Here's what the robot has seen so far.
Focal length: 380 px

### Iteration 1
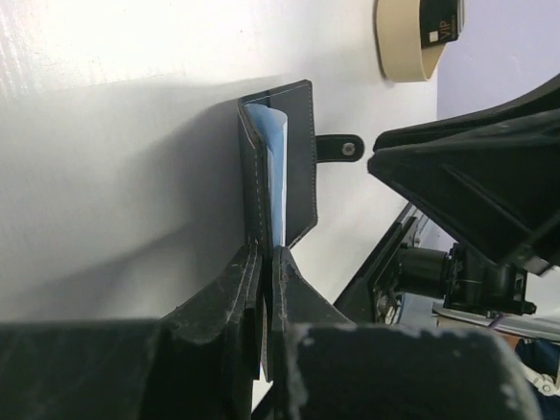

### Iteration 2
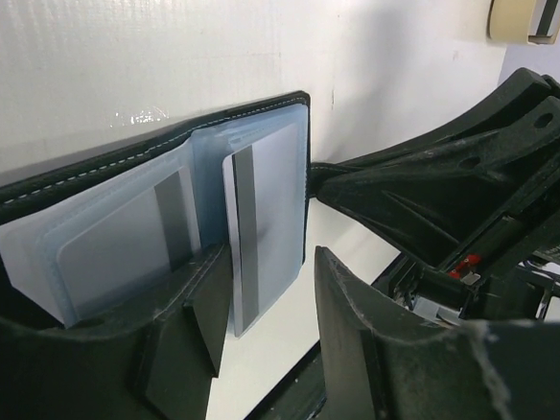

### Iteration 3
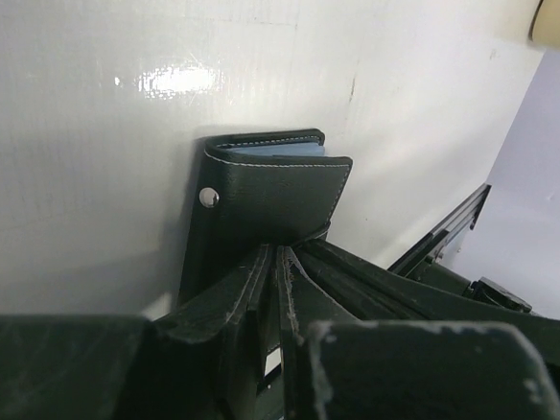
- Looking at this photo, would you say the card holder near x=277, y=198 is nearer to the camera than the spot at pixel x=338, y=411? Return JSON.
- {"estimate": false}
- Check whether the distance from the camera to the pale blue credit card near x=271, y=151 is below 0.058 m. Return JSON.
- {"estimate": false}
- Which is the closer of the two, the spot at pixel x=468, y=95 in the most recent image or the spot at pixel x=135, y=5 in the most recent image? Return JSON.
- {"estimate": "spot at pixel x=135, y=5 in the most recent image"}
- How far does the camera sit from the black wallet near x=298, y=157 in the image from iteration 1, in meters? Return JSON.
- {"estimate_m": 0.243}
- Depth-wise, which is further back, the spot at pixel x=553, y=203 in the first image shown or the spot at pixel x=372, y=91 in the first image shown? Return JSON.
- {"estimate": "spot at pixel x=372, y=91 in the first image shown"}
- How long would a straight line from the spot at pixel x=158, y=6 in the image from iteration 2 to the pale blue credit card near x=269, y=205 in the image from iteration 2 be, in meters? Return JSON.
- {"estimate_m": 0.089}
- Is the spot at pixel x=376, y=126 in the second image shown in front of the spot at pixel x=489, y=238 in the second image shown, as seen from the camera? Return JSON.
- {"estimate": false}
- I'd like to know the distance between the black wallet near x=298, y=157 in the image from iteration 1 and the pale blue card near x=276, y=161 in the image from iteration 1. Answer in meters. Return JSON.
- {"estimate_m": 0.106}
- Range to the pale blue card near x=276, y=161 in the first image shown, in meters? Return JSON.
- {"estimate_m": 0.138}
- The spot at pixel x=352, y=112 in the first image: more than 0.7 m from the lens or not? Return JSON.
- {"estimate": false}
